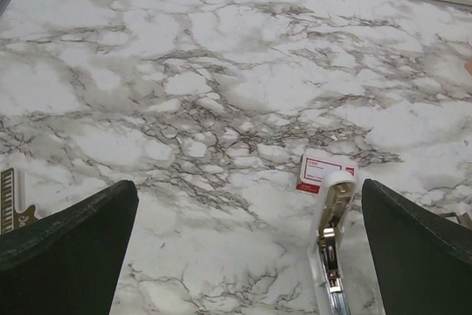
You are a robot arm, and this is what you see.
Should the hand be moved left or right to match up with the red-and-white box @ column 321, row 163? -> right
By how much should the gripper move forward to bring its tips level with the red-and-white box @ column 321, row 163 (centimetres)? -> 18.3 centimetres
